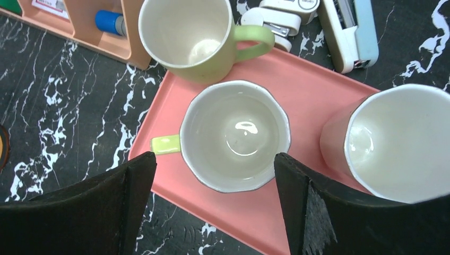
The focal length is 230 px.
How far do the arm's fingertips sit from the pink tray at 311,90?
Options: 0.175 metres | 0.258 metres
0.175 metres

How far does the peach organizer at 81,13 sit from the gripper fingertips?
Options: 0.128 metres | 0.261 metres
0.261 metres

